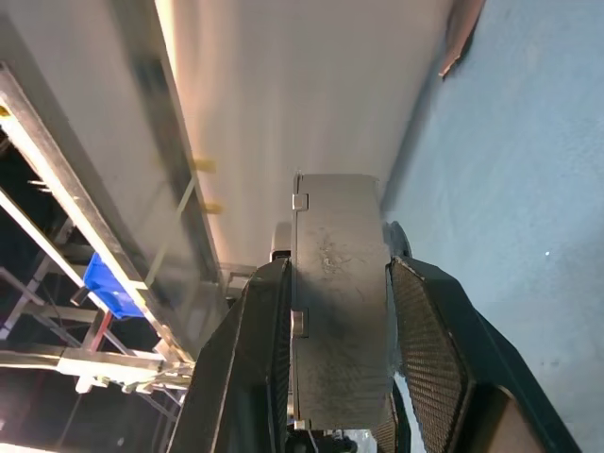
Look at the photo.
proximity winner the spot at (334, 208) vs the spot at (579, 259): The spot at (334, 208)
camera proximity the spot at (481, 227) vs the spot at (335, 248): The spot at (335, 248)
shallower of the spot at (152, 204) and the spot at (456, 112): The spot at (456, 112)
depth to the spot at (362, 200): 11.6 cm
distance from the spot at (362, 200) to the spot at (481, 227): 29.7 cm
